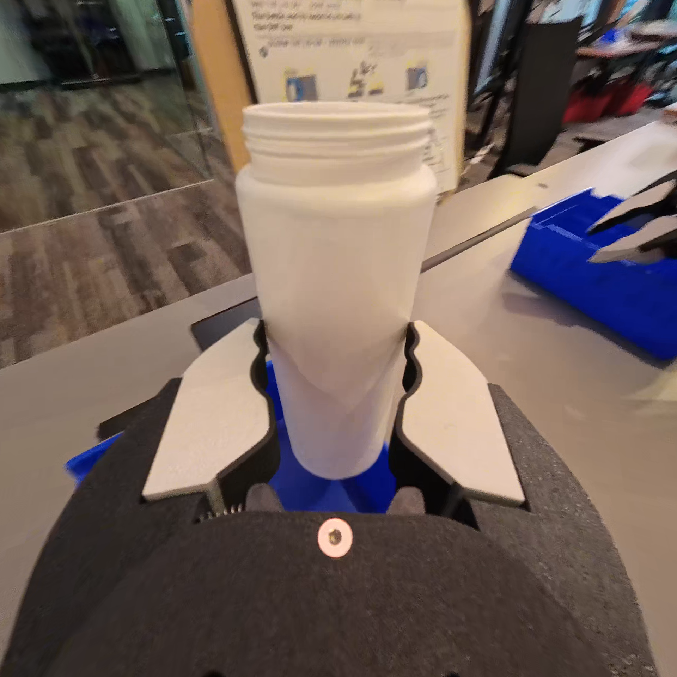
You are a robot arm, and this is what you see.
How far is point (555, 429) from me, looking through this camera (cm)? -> Roughly 34.7 centimetres from the viewpoint.
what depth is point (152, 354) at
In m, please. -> That's 0.400 metres.
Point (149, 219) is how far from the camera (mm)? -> The camera is 2011 millimetres from point (149, 219).
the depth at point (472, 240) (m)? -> Roughly 0.609 metres.
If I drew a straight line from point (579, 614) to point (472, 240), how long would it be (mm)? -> Around 667 millimetres.
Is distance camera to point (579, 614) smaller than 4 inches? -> yes
